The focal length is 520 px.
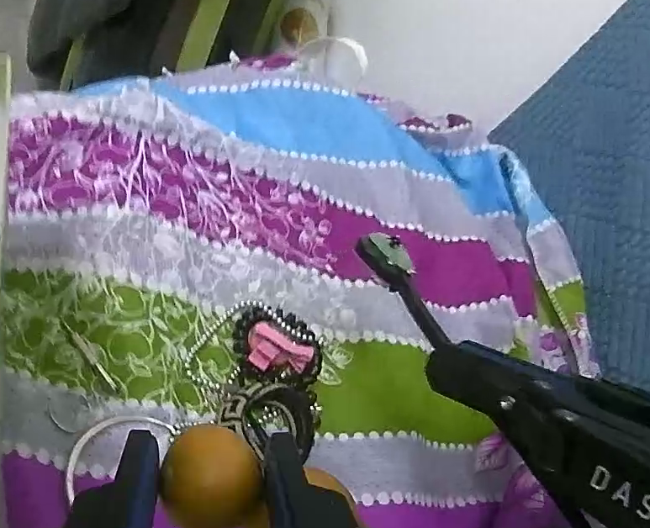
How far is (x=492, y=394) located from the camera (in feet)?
0.530

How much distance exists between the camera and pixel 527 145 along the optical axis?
0.489m

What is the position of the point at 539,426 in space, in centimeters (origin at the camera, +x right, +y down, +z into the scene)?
(6.0, 4.2, 12.8)

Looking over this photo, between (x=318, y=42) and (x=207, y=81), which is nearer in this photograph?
(x=207, y=81)

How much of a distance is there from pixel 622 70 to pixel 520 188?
16.1 centimetres

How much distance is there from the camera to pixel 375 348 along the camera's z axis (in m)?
0.324

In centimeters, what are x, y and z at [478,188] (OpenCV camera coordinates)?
(15.0, -7.3, 48.6)

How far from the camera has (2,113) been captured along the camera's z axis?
0.585ft

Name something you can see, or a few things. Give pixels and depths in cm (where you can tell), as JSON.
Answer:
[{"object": "pink bow pendant", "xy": [281, 349], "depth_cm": 27.3}, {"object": "patterned ring", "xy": [256, 412]}, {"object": "orange wooden bead", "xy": [209, 481], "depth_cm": 10.0}, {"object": "silver hoop", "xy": [104, 441]}, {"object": "striped cloth", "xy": [222, 185], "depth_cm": 33.6}, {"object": "thin pin", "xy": [92, 357], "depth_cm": 22.6}]

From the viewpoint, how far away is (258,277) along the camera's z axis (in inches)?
12.23

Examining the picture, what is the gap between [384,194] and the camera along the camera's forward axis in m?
0.420

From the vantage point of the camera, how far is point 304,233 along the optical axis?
0.353m

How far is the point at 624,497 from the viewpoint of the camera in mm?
95

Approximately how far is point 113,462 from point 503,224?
39.3 cm

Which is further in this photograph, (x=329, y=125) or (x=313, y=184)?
(x=329, y=125)

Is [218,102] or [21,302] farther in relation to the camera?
[218,102]

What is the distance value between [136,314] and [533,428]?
18.7cm

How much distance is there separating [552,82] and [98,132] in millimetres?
422
